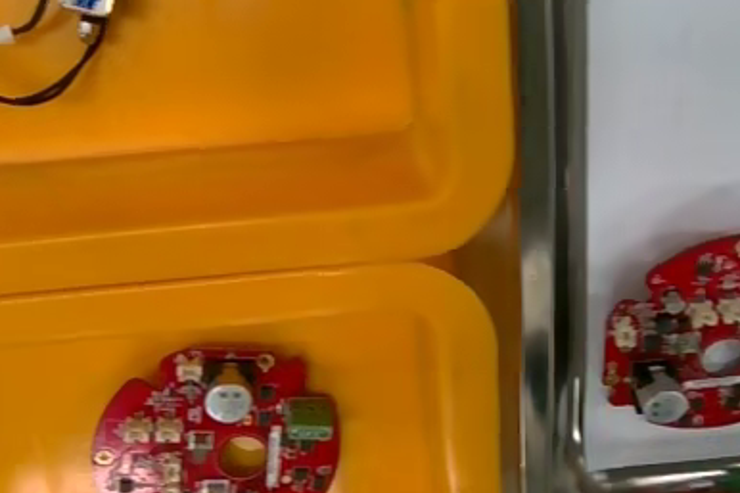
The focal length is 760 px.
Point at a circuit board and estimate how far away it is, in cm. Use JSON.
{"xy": [211, 447], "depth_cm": 28.3}
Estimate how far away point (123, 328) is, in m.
0.205
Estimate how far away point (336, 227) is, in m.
0.196
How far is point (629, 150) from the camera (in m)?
0.258
